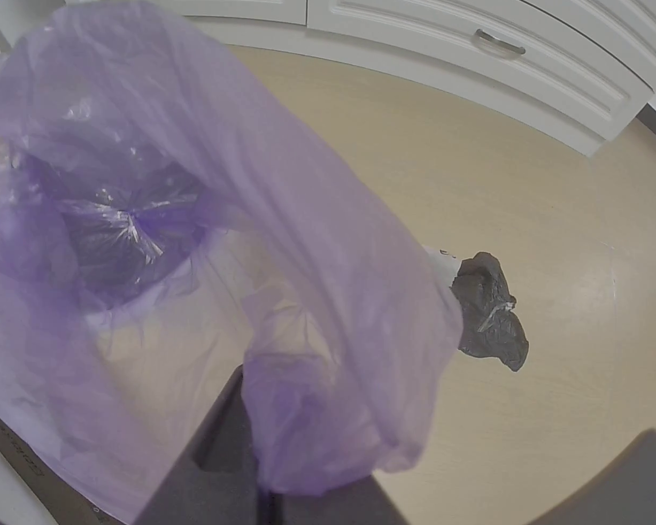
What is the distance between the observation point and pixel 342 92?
528 mm

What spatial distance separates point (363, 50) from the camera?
520mm

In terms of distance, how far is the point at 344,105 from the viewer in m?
0.52

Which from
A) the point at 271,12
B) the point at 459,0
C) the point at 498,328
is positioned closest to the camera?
the point at 498,328

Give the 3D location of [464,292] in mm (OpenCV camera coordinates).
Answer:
(142, 33, 286)

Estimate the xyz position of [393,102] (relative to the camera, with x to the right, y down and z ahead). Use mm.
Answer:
(153, -329, 536)

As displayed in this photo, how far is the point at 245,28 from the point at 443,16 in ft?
1.47

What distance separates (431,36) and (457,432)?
0.68m

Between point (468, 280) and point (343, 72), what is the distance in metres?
0.53

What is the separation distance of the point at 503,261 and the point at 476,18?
1.448ft

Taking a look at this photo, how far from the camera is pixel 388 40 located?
1.562ft

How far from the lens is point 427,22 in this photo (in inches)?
16.58

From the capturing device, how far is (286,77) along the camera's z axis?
52.6cm

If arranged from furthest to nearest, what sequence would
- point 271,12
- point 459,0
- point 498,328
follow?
1. point 271,12
2. point 459,0
3. point 498,328

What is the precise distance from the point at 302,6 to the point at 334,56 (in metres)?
0.14

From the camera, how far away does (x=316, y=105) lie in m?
0.51

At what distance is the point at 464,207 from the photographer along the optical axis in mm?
469

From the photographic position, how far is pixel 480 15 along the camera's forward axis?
378 mm

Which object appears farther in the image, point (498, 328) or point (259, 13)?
point (259, 13)

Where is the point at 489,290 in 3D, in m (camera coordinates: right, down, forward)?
(0.159, 0.030, 0.264)

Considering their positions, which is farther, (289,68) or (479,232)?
(289,68)

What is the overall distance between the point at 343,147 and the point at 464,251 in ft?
0.88

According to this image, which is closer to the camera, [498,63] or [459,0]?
[459,0]
